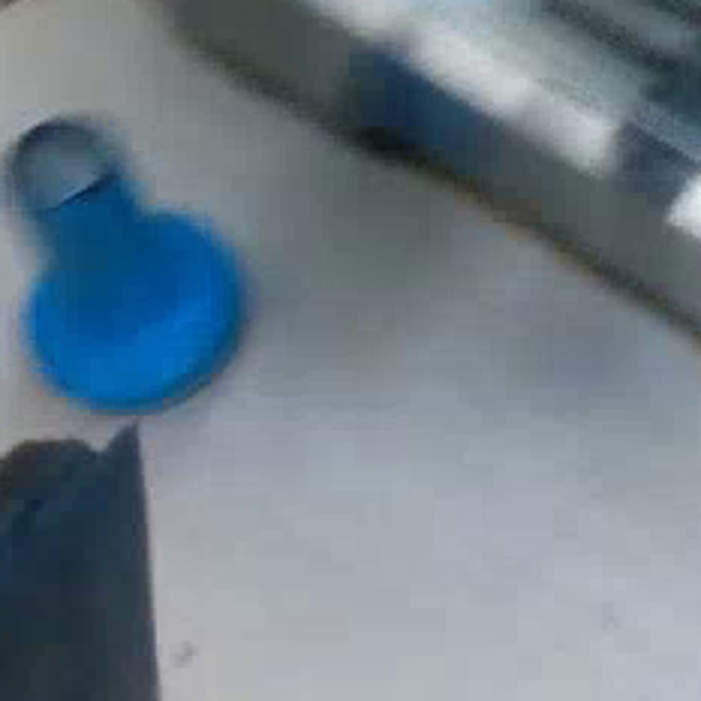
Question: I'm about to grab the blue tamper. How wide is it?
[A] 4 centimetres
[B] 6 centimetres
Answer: A

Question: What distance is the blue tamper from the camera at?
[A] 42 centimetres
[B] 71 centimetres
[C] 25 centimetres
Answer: A

